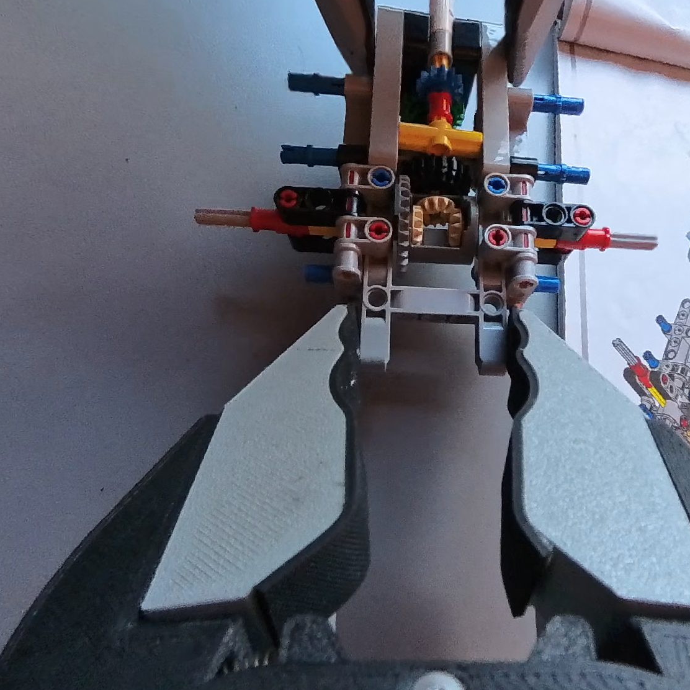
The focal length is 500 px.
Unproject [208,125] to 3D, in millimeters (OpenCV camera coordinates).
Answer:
(-45, -79, 195)

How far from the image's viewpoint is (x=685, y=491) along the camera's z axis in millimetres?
69

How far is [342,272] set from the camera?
133 millimetres

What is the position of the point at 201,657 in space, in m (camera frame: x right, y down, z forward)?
(-0.015, 0.036, 0.060)

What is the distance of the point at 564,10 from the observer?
205 mm

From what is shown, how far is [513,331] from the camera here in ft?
0.393

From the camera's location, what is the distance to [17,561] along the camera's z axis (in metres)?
0.148

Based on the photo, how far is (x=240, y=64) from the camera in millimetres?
204

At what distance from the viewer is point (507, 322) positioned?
0.433ft

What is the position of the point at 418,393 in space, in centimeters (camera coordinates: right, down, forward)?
(2.6, 1.6, 16.2)

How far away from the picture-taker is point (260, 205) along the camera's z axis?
18.4 centimetres

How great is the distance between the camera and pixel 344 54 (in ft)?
0.509
